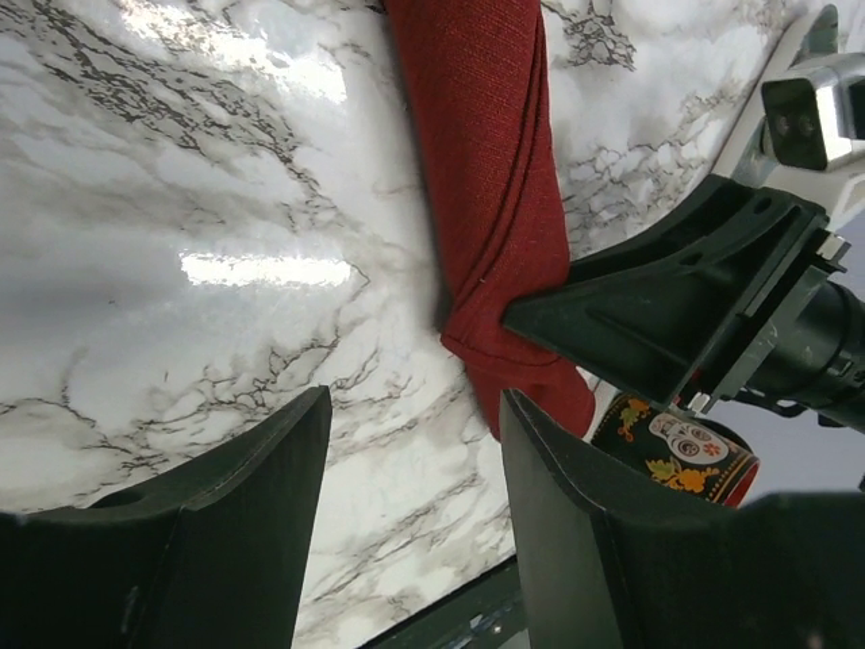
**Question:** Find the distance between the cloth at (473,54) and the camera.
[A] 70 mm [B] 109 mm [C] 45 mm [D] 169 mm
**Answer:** [D]

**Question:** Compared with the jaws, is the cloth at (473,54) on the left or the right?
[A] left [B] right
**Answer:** [B]

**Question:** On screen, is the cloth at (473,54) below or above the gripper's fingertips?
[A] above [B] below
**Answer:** [A]

